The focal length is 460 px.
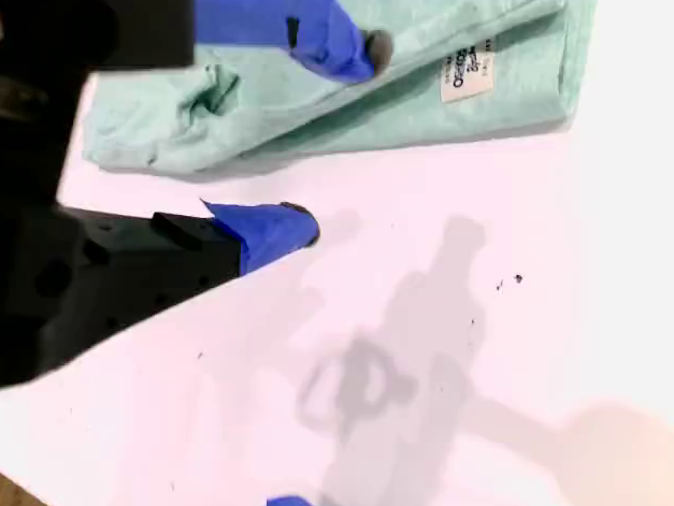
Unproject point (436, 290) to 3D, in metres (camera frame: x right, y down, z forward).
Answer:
(0.039, 0.016, 0.177)

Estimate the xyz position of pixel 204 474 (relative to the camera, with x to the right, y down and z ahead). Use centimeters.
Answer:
(-7.3, 13.6, 27.3)

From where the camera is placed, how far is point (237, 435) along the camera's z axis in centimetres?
25.4

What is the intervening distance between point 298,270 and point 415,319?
0.065m

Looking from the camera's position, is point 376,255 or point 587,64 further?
point 376,255

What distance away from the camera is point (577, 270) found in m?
0.146

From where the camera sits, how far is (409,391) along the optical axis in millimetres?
187

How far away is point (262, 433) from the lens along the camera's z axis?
24.2 centimetres

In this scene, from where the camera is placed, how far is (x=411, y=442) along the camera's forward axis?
0.618ft

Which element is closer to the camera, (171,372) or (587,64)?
(587,64)

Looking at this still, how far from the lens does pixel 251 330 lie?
0.800 feet

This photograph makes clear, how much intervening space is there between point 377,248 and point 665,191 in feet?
0.329

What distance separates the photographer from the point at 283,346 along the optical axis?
230 mm

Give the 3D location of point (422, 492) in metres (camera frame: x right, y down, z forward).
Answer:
(0.034, 0.104, 0.187)

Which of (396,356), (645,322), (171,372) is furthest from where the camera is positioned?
(171,372)

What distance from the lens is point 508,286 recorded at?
0.523 feet

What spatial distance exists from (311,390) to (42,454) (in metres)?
0.300

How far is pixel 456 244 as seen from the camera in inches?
6.72

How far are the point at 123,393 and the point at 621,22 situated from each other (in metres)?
0.340

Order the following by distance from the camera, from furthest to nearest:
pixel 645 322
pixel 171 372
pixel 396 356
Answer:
1. pixel 171 372
2. pixel 396 356
3. pixel 645 322

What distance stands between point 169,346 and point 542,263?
22.4 cm

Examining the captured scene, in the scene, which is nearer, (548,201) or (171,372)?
(548,201)

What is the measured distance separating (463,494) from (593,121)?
0.152 metres
